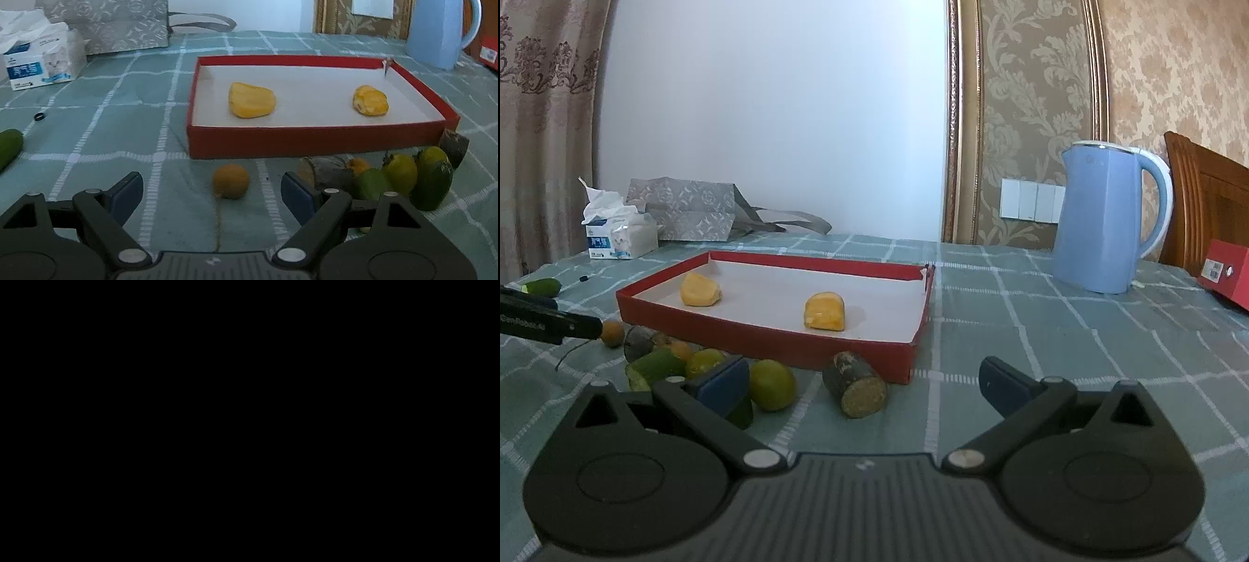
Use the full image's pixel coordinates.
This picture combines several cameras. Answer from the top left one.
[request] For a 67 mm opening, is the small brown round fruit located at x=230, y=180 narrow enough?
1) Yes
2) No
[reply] 1
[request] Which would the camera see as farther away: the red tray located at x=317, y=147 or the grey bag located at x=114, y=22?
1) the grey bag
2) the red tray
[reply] 1
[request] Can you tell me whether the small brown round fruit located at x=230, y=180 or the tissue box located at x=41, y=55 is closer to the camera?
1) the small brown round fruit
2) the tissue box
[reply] 1
